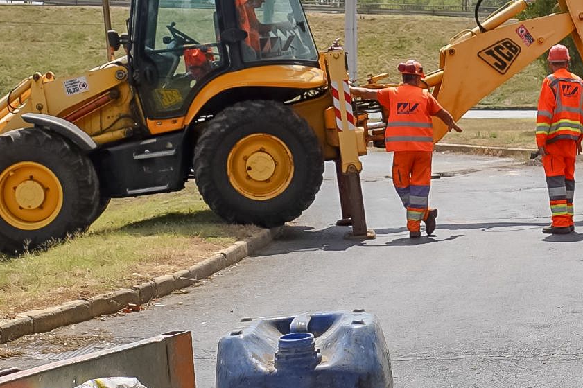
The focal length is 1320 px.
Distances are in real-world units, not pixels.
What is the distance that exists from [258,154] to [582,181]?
7885 mm

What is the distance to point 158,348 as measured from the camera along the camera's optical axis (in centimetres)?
501

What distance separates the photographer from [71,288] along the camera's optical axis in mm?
10639

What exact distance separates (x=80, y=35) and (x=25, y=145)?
51.7m

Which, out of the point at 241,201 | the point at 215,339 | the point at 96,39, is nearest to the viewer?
the point at 215,339

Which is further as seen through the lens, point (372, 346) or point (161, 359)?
point (161, 359)

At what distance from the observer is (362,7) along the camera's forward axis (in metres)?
75.0

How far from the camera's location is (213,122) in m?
14.0

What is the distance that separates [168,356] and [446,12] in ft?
231

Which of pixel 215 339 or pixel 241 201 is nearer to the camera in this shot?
pixel 215 339

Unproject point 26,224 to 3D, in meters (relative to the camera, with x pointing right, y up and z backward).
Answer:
(-2.74, -0.32, -14.08)

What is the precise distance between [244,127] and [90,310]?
4153 mm

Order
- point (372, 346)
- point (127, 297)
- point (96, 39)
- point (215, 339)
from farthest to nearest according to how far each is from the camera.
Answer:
point (96, 39) → point (127, 297) → point (215, 339) → point (372, 346)

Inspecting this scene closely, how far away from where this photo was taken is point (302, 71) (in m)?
14.2

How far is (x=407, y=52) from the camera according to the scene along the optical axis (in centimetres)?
6231

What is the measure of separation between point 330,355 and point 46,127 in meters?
10.5

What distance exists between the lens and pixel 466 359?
26.3 ft

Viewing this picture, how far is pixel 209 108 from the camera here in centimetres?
1444

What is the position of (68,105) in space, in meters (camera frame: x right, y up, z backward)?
(-2.40, 0.96, -14.71)

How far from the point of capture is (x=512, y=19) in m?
16.5

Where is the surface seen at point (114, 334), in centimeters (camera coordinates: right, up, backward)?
(-125, -100, -952)

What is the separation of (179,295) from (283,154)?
130 inches

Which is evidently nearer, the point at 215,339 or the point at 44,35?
the point at 215,339
